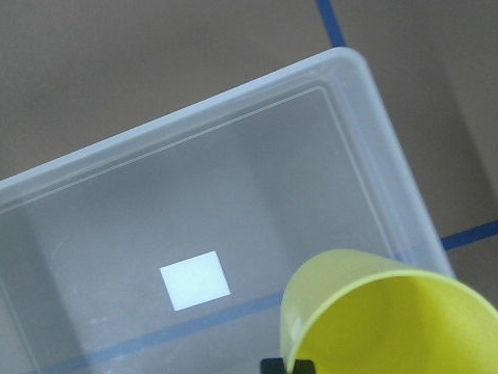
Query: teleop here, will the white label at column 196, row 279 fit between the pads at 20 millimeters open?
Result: no
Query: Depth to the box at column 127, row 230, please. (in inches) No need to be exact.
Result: 15 inches
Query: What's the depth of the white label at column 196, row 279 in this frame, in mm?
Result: 367 millimeters
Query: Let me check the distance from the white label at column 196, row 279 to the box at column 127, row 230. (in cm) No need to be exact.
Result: 7 centimeters
